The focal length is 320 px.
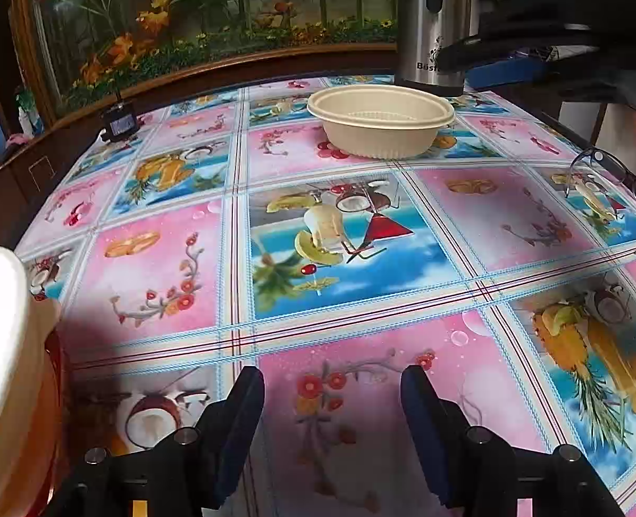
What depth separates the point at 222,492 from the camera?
0.063 meters

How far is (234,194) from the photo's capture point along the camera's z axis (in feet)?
0.884

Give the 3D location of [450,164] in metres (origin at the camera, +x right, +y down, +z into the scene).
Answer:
(0.128, -0.094, 0.292)

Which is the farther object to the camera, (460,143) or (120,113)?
(120,113)

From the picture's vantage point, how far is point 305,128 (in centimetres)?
37.1

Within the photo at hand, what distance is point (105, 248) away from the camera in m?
0.238

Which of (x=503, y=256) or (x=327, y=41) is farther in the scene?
(x=327, y=41)

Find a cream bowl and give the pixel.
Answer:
(381,121)

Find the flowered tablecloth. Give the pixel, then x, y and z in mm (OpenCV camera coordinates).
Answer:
[348,260], at (19, 1, 204)

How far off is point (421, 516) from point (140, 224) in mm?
287

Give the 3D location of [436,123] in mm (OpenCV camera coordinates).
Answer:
(101, -120, 253)

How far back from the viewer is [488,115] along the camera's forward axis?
0.416 m

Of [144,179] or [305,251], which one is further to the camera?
[144,179]

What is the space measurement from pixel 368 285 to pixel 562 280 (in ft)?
0.462

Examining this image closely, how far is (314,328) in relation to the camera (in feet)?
0.554

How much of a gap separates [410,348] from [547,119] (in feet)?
1.740

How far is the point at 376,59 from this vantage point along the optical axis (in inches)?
44.69

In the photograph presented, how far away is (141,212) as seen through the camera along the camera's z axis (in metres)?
0.268

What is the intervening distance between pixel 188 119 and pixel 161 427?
0.474 m
